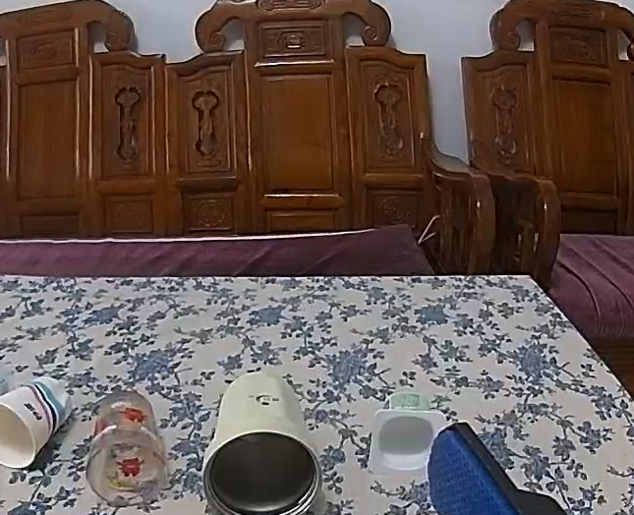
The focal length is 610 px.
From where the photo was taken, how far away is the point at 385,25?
5.085 ft

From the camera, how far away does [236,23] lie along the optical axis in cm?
156.8

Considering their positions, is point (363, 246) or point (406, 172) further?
point (406, 172)

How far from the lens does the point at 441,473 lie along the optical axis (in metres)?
0.113

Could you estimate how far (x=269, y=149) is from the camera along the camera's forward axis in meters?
1.594

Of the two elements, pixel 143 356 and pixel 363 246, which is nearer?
pixel 143 356

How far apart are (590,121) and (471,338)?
1.095 meters

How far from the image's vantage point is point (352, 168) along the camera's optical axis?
158.9cm

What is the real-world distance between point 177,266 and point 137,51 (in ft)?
2.246

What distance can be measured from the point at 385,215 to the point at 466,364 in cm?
90.9

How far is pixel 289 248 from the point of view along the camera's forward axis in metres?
1.459

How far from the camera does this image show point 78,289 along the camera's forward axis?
3.017ft

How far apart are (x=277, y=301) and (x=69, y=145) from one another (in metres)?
1.025

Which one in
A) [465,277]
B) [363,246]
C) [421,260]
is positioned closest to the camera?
[465,277]

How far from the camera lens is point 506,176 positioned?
3.773 ft

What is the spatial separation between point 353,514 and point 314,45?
1.347 meters

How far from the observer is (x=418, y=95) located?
157.7 centimetres

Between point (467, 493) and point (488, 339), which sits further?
point (488, 339)

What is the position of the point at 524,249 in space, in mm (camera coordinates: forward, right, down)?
(1126, 404, -16)

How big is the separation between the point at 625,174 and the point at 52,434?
1.602 metres

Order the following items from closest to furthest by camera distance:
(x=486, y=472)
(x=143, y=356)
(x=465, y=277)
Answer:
1. (x=486, y=472)
2. (x=143, y=356)
3. (x=465, y=277)

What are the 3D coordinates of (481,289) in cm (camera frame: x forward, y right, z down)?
(92.5, 25.9, 4.8)

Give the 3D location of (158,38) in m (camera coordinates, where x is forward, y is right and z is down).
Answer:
(1.597, -0.428, -0.624)
